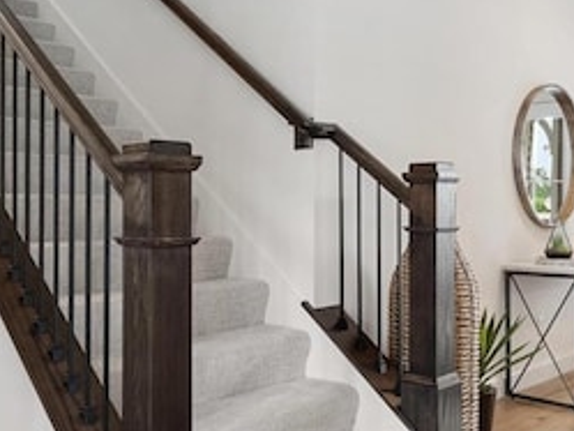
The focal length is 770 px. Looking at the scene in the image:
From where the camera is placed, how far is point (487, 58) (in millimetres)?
3977

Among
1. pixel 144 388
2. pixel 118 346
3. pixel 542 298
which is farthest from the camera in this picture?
pixel 542 298

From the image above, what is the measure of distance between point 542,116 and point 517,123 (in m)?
0.39

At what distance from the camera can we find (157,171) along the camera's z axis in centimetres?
168

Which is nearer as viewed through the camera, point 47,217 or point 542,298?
point 47,217

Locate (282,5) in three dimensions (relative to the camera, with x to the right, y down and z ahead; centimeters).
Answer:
(-2, -83, 304)

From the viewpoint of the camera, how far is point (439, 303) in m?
2.50

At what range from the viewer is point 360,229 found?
3.06 meters

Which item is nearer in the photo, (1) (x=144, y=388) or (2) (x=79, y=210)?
(1) (x=144, y=388)

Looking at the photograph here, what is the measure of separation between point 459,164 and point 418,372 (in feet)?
4.97

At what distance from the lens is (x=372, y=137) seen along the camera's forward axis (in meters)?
3.26

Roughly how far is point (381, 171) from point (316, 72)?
1.77ft

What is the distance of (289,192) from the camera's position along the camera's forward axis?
9.92 feet

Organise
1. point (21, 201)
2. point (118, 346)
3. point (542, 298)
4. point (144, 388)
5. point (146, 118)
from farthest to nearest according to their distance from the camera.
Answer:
point (542, 298) → point (146, 118) → point (21, 201) → point (118, 346) → point (144, 388)

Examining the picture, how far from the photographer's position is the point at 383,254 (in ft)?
10.7

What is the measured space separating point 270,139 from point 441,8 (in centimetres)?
120

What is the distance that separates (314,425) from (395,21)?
1793 millimetres

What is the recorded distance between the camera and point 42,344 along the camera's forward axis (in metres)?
2.17

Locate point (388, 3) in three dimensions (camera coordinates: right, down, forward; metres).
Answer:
(0.44, -0.92, 3.35)

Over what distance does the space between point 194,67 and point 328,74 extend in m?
0.67

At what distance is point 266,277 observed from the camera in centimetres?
311

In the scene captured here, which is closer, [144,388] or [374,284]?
[144,388]

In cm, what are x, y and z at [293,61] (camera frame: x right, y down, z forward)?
(3, -60, 301)
